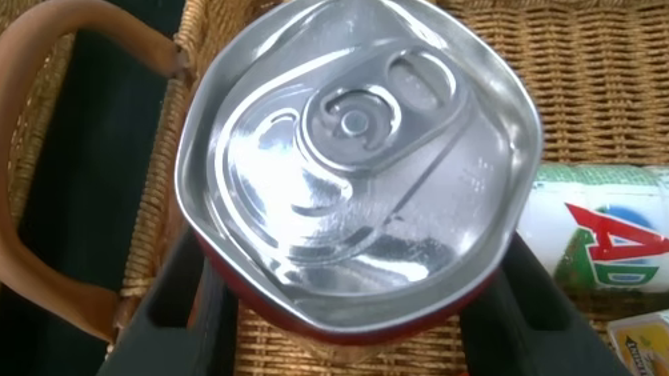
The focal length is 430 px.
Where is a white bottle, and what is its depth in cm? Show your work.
Location: (633, 228)
Edge pixels: (628, 290), (630, 166)
Size in the image = sqrt((630 - 628)**2 + (290 - 166)**2) = 124 px
Actual size ~ 4.8 cm
Depth = focal length * actual size / size in the image = 430 * 4.8 / 124 = 16.6 cm
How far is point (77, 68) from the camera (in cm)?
27.7
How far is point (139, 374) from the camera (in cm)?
8.1
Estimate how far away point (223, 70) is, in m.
0.095
